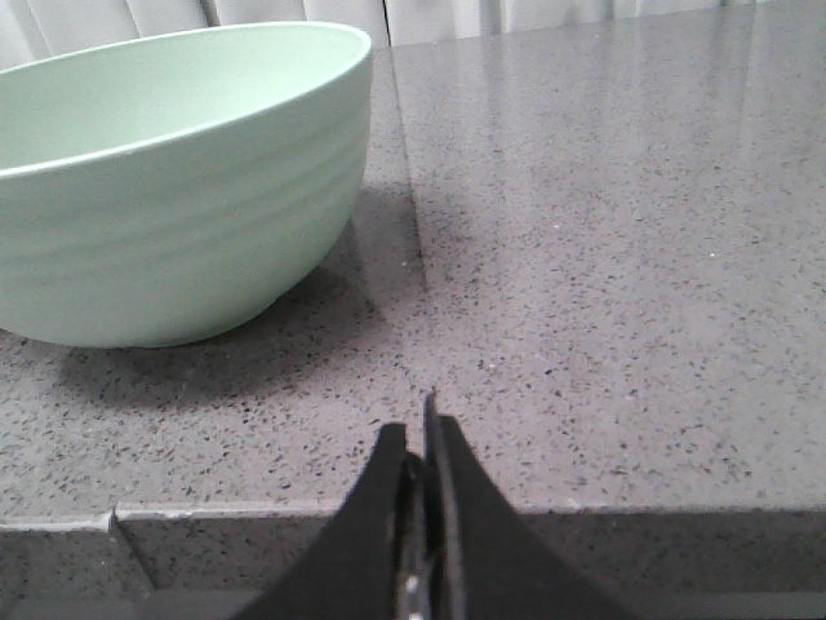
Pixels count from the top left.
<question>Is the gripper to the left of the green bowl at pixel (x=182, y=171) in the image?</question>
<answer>no</answer>
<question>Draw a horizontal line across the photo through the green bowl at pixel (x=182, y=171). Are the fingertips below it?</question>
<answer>yes</answer>
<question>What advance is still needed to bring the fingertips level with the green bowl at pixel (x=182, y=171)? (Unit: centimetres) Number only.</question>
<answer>8.1</answer>
